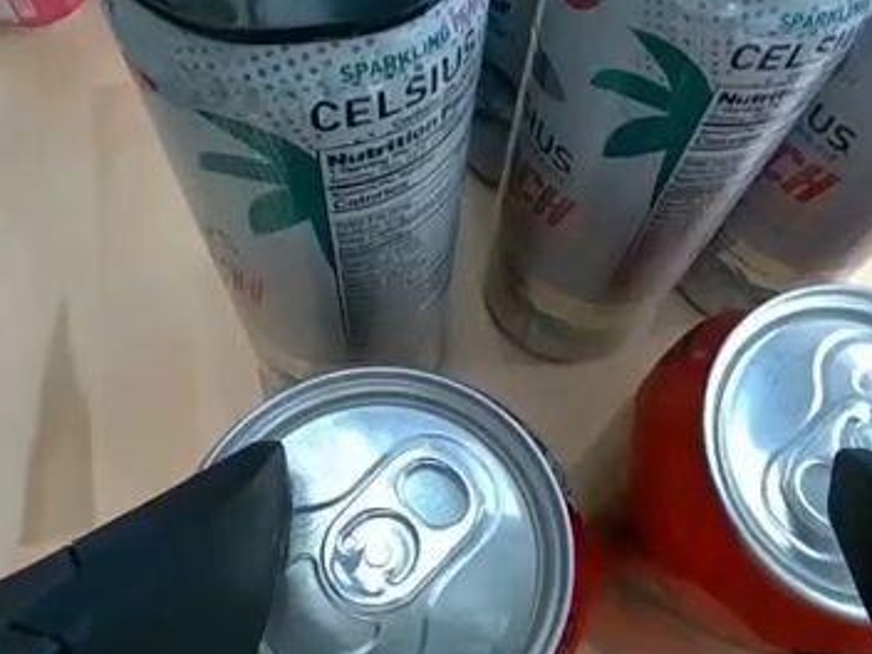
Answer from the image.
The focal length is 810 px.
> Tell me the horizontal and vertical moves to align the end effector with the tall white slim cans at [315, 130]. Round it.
left by 4 cm; up by 4 cm
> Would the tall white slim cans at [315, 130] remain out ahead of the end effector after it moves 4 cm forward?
no
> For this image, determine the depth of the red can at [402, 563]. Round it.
about 11 cm
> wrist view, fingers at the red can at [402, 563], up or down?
down
